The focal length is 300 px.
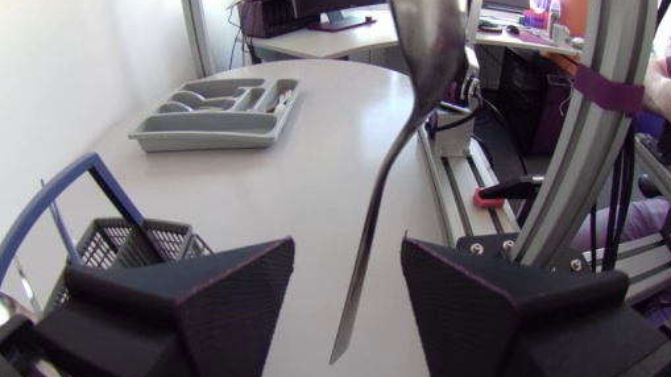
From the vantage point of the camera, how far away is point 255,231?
39.4 centimetres

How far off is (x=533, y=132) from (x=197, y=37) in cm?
178.0

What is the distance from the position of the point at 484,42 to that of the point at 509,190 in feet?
3.91

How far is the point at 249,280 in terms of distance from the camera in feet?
0.24

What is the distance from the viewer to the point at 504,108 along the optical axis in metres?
1.85

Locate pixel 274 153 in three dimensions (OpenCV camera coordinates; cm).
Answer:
(-11.0, -6.2, 53.1)

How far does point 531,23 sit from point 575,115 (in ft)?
6.86

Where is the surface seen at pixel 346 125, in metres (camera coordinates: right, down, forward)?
(0.021, -0.124, 0.583)

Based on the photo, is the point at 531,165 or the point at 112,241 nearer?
the point at 112,241

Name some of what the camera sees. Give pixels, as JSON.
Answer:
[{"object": "spoon", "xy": [414, 30]}]

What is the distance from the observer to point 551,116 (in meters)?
1.35

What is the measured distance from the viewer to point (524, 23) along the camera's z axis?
1.53 m

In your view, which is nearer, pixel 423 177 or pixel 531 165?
pixel 423 177

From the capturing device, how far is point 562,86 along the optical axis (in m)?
1.20

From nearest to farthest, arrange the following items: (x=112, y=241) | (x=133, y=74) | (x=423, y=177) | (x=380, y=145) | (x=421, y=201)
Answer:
(x=112, y=241), (x=421, y=201), (x=423, y=177), (x=380, y=145), (x=133, y=74)

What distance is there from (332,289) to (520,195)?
10.06 inches

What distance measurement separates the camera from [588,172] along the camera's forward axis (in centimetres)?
12.3

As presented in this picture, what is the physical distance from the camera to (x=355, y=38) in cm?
114.7
